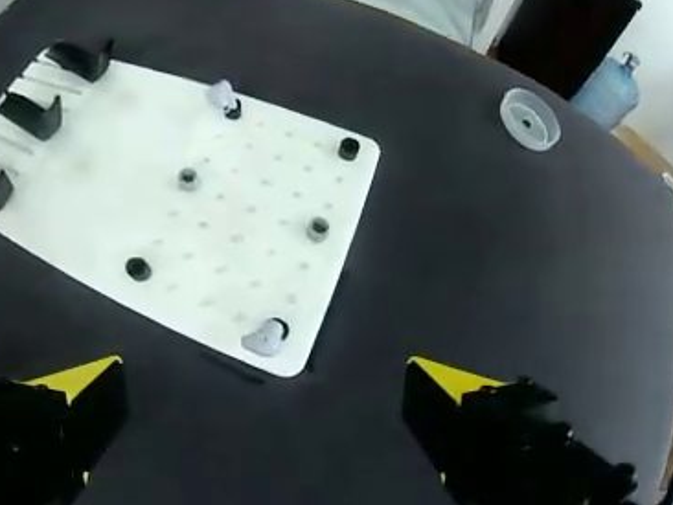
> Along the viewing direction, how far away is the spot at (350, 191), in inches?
About 9.3 in.
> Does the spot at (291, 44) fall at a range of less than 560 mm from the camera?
yes
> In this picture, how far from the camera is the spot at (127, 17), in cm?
Approximately 27.3 cm.
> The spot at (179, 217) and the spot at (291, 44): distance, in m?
Around 0.180 m, point to point.
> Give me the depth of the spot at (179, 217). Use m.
Looks like 0.208 m.
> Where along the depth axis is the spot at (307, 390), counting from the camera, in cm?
Somewhere near 19.7 cm.
